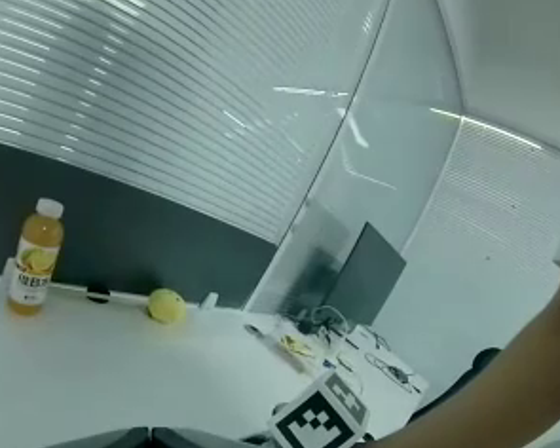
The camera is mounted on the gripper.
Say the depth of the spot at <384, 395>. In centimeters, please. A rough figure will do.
Its depth is about 93 cm.
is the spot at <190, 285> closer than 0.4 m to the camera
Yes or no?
No
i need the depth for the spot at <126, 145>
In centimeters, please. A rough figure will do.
That's 46 cm.
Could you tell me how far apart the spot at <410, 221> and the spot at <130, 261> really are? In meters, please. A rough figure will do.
Roughly 1.64 m in a straight line.
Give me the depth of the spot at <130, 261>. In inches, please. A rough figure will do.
Around 20 in.
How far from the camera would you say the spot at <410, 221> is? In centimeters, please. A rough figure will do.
Close to 178 cm.
